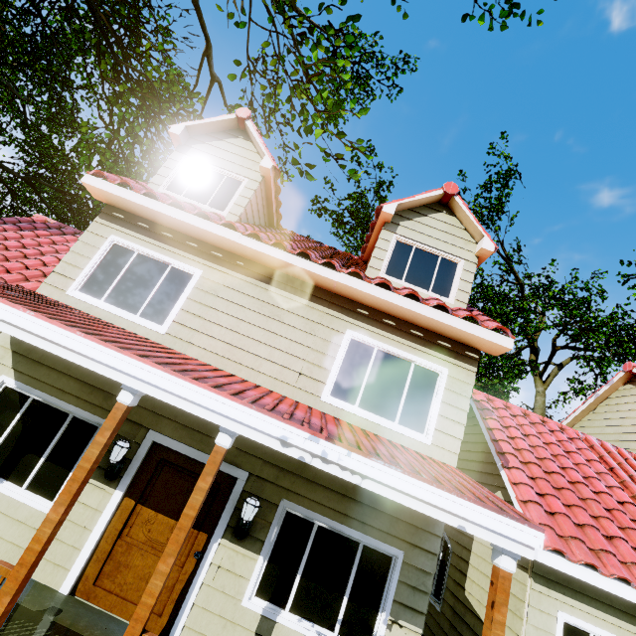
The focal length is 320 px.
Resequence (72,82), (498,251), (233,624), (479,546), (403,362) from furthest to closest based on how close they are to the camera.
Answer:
(498,251) > (72,82) > (479,546) > (403,362) > (233,624)

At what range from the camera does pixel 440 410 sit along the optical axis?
5.58m

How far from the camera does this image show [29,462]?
4879mm

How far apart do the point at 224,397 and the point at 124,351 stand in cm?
124

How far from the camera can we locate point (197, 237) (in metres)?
6.34

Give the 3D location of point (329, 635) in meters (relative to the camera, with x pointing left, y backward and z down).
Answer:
(-0.16, -4.40, 4.39)

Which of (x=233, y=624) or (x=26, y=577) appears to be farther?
(x=233, y=624)

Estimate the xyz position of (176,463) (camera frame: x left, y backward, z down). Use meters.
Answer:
(2.24, -5.02, 2.30)

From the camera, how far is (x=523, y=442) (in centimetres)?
783

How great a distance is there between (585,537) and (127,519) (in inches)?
310

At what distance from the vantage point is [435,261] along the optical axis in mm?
6719

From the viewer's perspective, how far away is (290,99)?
959 cm

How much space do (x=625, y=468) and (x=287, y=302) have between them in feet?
32.8

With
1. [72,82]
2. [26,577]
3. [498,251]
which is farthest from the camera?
[498,251]

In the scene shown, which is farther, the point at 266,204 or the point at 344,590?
the point at 266,204

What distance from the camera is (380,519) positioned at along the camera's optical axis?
4926 millimetres

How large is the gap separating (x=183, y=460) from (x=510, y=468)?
6.63 m

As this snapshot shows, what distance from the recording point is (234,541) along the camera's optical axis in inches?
184

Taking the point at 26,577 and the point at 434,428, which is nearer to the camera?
the point at 26,577

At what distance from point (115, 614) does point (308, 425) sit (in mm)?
3953

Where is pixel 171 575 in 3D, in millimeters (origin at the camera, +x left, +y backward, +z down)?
(2092, -4539, 3681)

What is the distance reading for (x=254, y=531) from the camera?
4.74 meters

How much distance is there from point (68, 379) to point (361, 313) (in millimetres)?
5178
